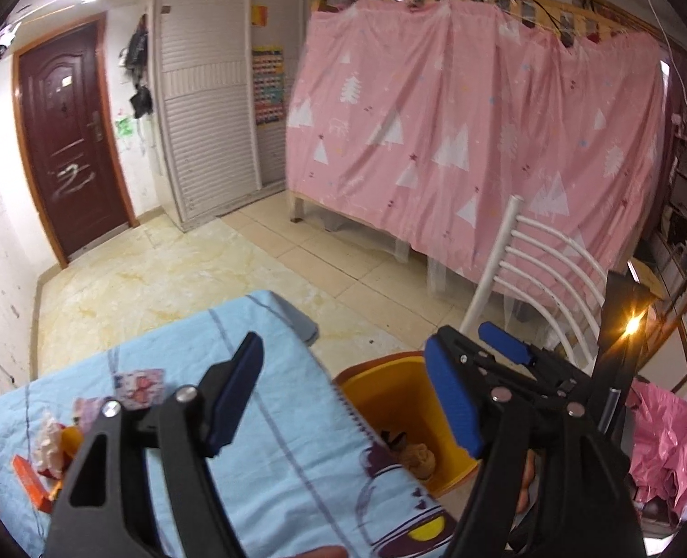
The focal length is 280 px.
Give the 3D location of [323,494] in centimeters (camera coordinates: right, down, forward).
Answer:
(-1.6, 18.1, 18.4)

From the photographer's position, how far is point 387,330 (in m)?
1.292

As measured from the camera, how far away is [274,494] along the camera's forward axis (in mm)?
182

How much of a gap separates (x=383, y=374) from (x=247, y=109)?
217.6cm

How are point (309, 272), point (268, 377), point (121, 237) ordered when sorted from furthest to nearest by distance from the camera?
1. point (121, 237)
2. point (309, 272)
3. point (268, 377)

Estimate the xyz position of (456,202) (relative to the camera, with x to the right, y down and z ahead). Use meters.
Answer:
(0.517, -0.347, 1.180)

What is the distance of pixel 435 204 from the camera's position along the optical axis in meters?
1.249

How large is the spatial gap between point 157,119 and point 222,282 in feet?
3.951

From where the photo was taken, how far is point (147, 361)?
27.4 centimetres

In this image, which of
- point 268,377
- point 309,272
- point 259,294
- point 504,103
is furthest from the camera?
point 309,272

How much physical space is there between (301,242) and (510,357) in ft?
5.589

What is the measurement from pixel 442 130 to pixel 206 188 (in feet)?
5.642

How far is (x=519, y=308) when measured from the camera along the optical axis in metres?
1.193

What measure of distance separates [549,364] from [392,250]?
150.0 cm

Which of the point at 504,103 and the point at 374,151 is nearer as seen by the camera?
the point at 504,103

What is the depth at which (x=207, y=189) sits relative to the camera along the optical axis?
1.923 metres

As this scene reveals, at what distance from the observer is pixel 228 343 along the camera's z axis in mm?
308

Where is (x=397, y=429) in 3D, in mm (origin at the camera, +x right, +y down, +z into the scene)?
(107, 300, 493)

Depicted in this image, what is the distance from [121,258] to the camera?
1.665 meters

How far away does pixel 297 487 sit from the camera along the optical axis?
7.44 inches

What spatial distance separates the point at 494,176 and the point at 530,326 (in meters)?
0.800

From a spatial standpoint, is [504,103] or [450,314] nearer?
[504,103]

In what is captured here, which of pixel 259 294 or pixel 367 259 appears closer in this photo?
pixel 259 294
